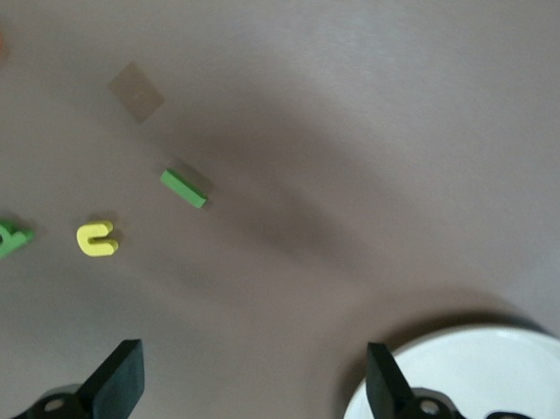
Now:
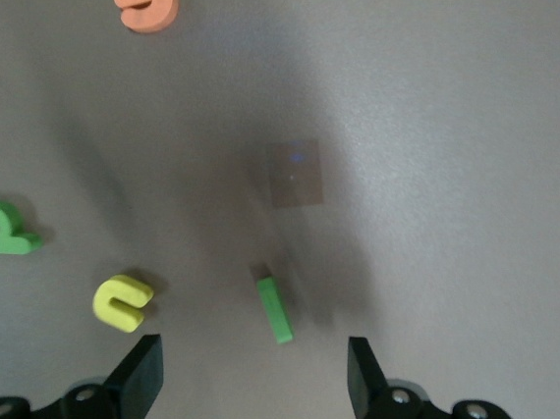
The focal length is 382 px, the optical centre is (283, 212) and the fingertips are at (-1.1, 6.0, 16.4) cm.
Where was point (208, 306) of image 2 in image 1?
[147, 211]
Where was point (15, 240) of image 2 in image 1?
[15, 237]
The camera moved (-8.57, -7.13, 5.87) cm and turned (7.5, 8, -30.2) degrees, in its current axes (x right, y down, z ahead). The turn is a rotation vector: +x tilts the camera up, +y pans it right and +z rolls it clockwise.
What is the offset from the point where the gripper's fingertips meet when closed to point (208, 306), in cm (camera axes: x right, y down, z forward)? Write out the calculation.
In image 1: (147, 211)
Lens distortion: small
With the camera's turn undone = (147, 211) rotated by (-7.5, -8, 30.2) degrees = (94, 174)
Shift in y = 174 - 306 = -132 px
Pixels from centre = 174 - 212 = -38 px
Depth = (focal length * move down - pixels from centre * move ahead) / shift = (382 * (-7.13) - (-38) * 5.87) / (-132) = (-2723.66 - (-223.06)) / (-132) = -2500.6 / (-132) = 18.9 cm
Right of the camera = (x - centre x) * depth / focal length = (208 - 283) * 18.9 / 382 = -3.7 cm
Down from the camera = (y - centre y) * depth / focal length = (306 - 212) * 18.9 / 382 = 4.7 cm
From the fingertips = (right, down, depth) - fingertips = (-3.7, 4.7, 18.9) - (-1.1, 6.0, 16.4) = (-2.6, -1.3, 2.5) cm
Is that point where the fingertips would close? no
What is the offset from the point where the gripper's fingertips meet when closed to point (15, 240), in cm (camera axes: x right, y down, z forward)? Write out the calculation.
In image 1: (15, 237)
Lens distortion: small
With the camera's turn undone = (15, 237) rotated by (-7.5, -8, 30.2) degrees = (-55, 122)
Shift in y = 122 - 240 = -118 px
Pixels from centre = 122 - 212 = -90 px
Depth = (focal length * move down - pixels from centre * move ahead) / shift = (382 * (-7.13) - (-90) * 5.87) / (-118) = (-2723.66 - (-528.3)) / (-118) = -2195.36 / (-118) = 18.6 cm
Right of the camera: about -13.3 cm
Down from the camera: about 1.4 cm
From the fingertips = (right, down, depth) - fingertips = (-13.3, 1.4, 18.6) - (-1.1, 6.0, 16.4) = (-12.2, -4.6, 2.2) cm
Is that point where the fingertips would close? no
